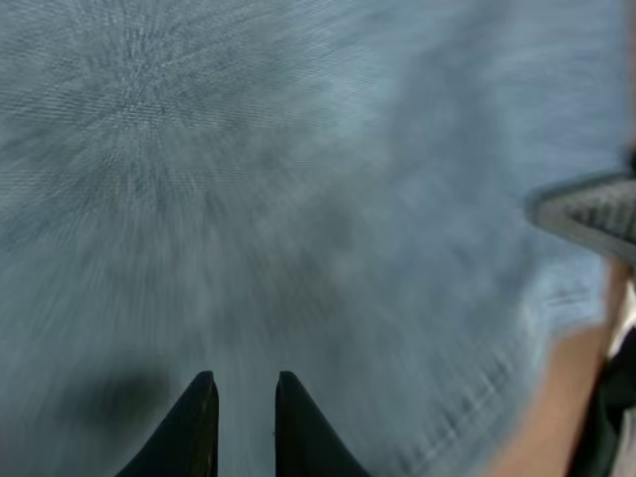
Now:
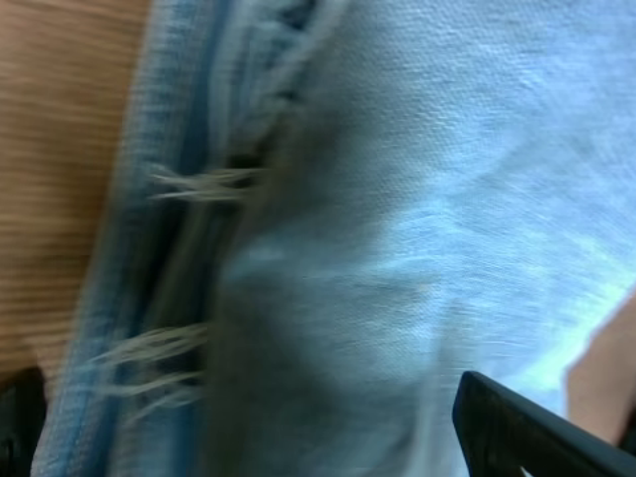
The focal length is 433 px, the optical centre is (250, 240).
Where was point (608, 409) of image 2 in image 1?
[566, 371]
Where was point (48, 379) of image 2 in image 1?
moved
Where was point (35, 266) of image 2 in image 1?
moved
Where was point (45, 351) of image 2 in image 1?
moved
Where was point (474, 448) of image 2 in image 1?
on the gripper
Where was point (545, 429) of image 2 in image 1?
on the gripper
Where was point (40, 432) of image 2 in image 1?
on the gripper
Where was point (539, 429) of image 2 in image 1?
on the gripper
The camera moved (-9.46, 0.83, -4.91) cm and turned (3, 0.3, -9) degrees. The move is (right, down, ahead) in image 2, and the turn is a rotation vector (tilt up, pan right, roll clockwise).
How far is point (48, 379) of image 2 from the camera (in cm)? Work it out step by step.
In image 1: it moved, so can't triangulate
Depth by eye ≈ 9.9 cm
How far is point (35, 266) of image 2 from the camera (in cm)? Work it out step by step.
In image 1: it moved, so can't triangulate
Depth by eye ≈ 9.1 cm
